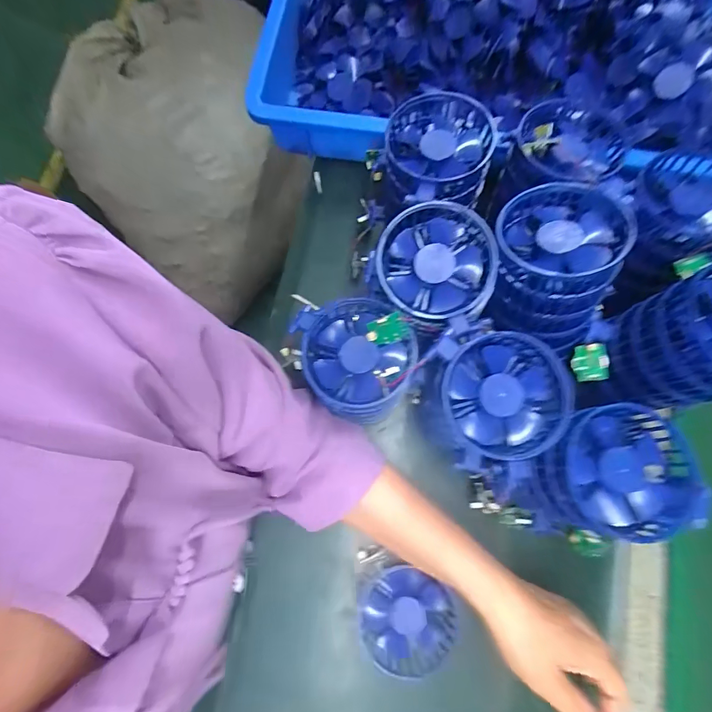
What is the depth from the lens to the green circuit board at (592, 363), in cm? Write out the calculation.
Opposite edges: (569, 362), (610, 363)
Physical size parallel to the image plane ≈ 3.5 cm
Size in pixels = sqrt((610 - 569)^2 + (363 - 362)^2) = 41 px
Focal length ≈ 400 px
Depth = focal length * physical size / size in pixels = 400 * 3.5 / 41 = 34.1 cm
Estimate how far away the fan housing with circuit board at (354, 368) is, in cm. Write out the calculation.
Opposite edges: (291, 353), (419, 354)
Physical size parallel to the image plane ≈ 10.9 cm
Size in pixels = sqrt((419 - 291)^2 + (354 - 353)^2) = 128 px
Depth = focal length * physical size / size in pixels = 400 * 10.9 / 128 = 34.1 cm
